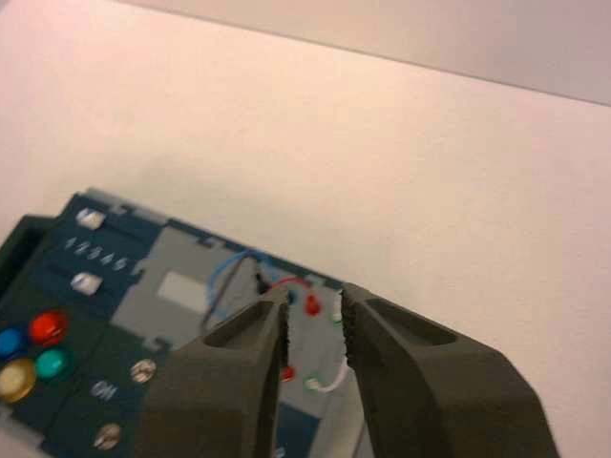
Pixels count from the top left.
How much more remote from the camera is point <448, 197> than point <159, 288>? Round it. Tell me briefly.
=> Roughly 12 centimeters farther from the camera.
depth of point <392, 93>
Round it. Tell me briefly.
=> Close to 54 centimeters.
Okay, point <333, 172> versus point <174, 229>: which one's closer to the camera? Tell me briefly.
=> Point <174, 229>, it seems.
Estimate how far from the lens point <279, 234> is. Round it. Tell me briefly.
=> 47 centimeters or so.
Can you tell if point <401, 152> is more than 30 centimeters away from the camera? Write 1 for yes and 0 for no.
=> 1
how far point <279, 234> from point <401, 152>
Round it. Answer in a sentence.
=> My estimate is 18 centimeters.
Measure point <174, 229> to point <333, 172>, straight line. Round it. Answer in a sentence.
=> It comes to 21 centimeters.
